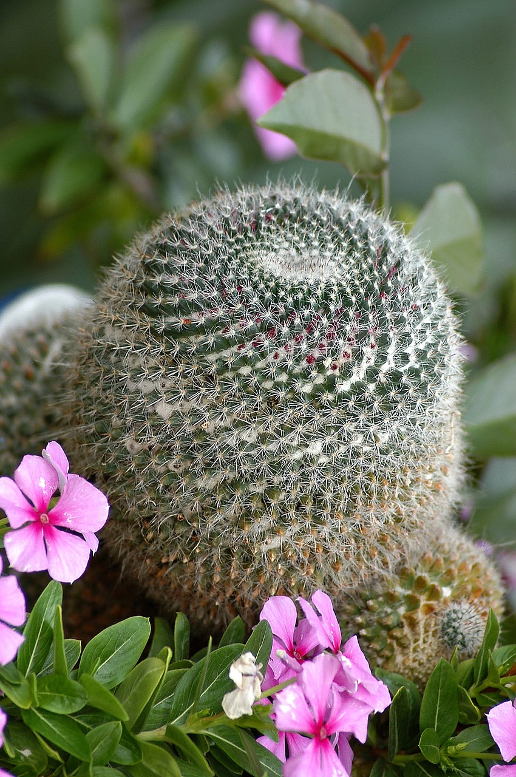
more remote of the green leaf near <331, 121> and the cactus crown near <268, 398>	the green leaf
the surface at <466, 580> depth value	38 cm
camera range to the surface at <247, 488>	34 cm
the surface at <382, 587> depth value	37 cm
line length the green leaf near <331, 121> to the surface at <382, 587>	17 cm
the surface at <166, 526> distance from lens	35 cm
